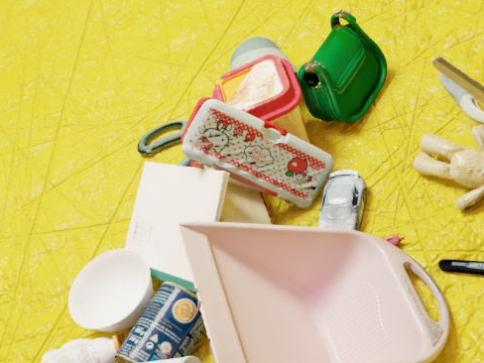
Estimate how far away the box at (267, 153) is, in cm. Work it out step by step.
Opposite edges: (188, 123), (324, 185)
Actual span: about 18.9 cm
Span in the image = sqrt((324 - 188)^2 + (185 - 123)^2) = 149 px
Focal length: about 910 px
Distance from the camera = focal length * actual span / span in the image = 910 * 18.9 / 149 = 115.4 cm
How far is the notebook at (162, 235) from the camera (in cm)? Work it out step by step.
Opposite edges: (187, 167), (159, 280)
Actual span: about 15.0 cm
Span in the image = sqrt((187 - 159)^2 + (280 - 167)^2) = 116 px
Distance from the camera = focal length * actual span / span in the image = 910 * 15.0 / 116 = 117.7 cm
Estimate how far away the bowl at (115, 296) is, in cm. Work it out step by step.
Opposite edges: (68, 291), (153, 291)
Actual span: about 10.9 cm
Span in the image = 153 - 68 = 85 px
Distance from the camera = focal length * actual span / span in the image = 910 * 10.9 / 85 = 116.7 cm
